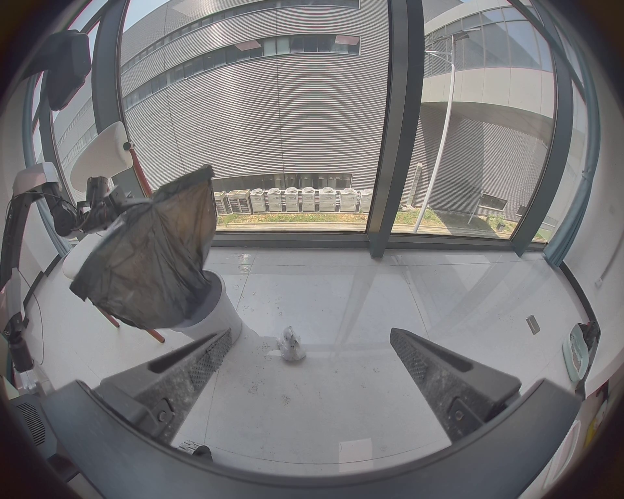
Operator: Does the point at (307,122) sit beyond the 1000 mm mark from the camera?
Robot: nope
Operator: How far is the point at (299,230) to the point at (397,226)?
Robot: ~583 mm
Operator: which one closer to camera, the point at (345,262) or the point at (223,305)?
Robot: the point at (223,305)
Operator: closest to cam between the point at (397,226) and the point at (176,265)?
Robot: the point at (176,265)
